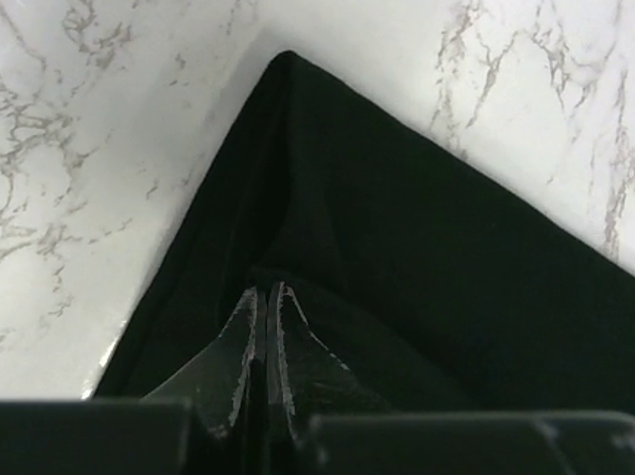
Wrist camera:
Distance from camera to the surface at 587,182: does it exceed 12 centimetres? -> yep
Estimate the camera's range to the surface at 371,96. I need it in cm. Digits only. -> 19.9
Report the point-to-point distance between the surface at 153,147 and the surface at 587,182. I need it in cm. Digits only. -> 18.9
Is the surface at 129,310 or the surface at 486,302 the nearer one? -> surface at 129,310
